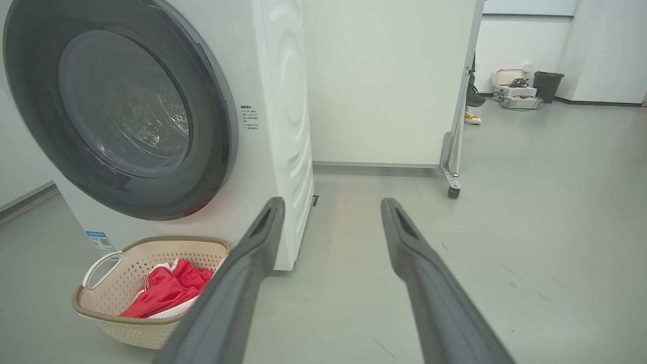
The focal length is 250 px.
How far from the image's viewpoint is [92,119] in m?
0.55

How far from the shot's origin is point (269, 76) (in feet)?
1.55

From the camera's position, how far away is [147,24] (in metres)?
0.38

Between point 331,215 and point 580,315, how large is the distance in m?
0.75

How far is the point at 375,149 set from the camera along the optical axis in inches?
44.97

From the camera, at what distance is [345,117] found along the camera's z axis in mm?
1085

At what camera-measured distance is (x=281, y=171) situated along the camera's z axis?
0.57 meters

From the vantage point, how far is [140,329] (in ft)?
1.54

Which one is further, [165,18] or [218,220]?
[218,220]

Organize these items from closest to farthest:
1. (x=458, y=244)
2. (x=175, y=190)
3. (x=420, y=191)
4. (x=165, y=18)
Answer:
(x=165, y=18), (x=175, y=190), (x=458, y=244), (x=420, y=191)

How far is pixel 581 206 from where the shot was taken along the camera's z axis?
91.8 cm

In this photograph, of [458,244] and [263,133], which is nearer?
[263,133]

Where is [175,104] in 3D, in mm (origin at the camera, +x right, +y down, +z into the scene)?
(-305, -203, 507)

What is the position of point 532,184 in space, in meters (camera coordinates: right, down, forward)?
(0.955, -0.081, 1.100)

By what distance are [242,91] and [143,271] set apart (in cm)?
54.9

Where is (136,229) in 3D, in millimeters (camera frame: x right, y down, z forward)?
(-499, 74, 655)

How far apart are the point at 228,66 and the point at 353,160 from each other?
816 millimetres

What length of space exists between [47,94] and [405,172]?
1.27 meters

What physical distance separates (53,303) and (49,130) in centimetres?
48.4

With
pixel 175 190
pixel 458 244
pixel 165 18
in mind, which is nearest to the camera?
pixel 165 18

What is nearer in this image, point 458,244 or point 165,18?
point 165,18

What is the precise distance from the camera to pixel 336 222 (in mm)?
926

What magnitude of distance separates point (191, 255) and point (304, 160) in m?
0.42
